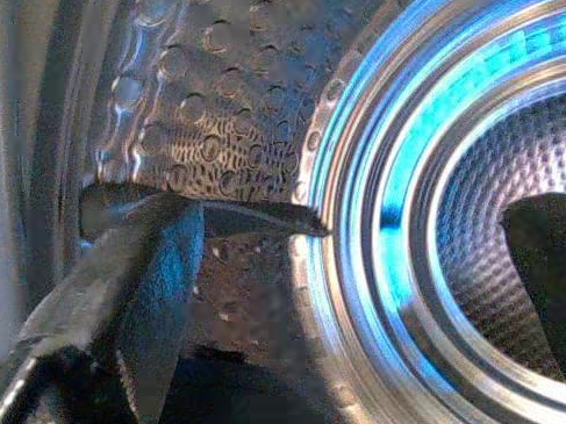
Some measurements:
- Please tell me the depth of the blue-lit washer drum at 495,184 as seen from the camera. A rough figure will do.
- The range from the camera to the blue-lit washer drum at 495,184 is 51 centimeters.
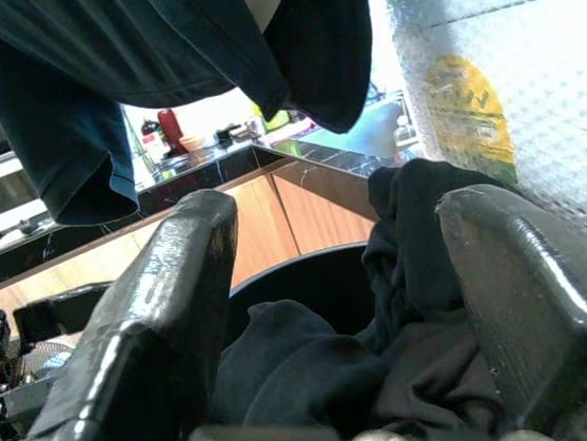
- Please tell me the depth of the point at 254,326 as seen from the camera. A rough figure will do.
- The range from the camera to the point at 254,326 is 24 centimeters.
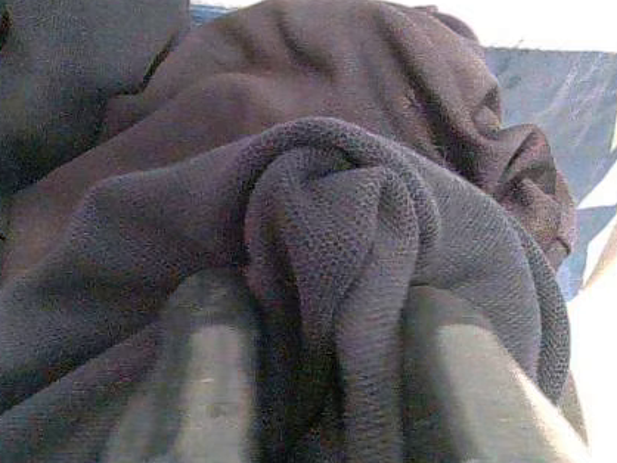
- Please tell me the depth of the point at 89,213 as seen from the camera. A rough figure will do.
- The range from the camera to the point at 89,213 is 10 centimeters.
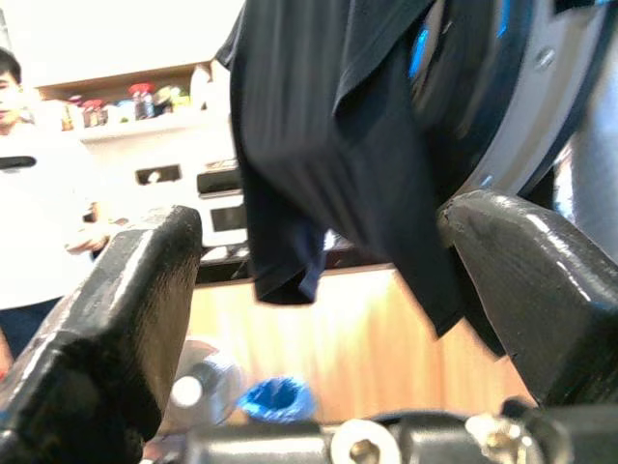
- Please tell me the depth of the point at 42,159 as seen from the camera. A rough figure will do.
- The range from the camera to the point at 42,159 is 99 centimeters.
